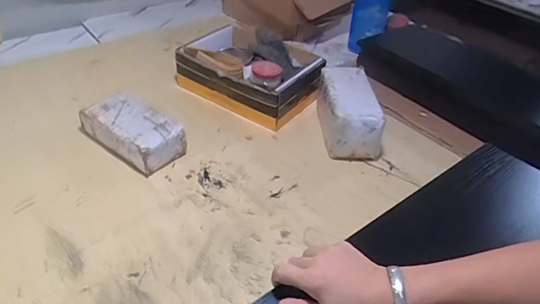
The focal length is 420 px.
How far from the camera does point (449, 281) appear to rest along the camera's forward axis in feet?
1.338

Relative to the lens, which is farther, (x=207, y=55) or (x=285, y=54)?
(x=285, y=54)

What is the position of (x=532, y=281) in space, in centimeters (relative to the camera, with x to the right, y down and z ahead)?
(24.4, 12.0, 38.6)

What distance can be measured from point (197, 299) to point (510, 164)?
529 millimetres

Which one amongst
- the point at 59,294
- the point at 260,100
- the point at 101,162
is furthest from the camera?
the point at 260,100

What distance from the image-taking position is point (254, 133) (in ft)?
3.148

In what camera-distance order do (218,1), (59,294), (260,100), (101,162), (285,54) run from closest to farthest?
(59,294) < (101,162) < (260,100) < (285,54) < (218,1)

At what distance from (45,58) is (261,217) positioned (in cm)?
80.3

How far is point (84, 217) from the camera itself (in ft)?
2.341

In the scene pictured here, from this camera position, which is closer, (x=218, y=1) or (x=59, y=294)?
(x=59, y=294)

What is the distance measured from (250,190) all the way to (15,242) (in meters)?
0.398

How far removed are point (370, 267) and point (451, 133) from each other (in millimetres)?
705

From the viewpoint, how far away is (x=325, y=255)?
1.466 feet

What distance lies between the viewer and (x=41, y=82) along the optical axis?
40.78 inches

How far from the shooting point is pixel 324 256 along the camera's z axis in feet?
1.462

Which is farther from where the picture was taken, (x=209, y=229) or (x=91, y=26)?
(x=91, y=26)

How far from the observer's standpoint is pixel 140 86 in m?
1.148

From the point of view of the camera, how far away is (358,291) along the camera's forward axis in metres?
0.417

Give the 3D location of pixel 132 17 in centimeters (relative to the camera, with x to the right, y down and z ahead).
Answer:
(-50.2, -49.2, 151.8)

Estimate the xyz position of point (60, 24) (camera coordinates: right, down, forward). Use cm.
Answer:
(-69.1, -41.9, 137.3)

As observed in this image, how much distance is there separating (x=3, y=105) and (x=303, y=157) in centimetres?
69.8

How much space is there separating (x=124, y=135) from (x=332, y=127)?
0.417 metres

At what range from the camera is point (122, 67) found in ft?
3.871
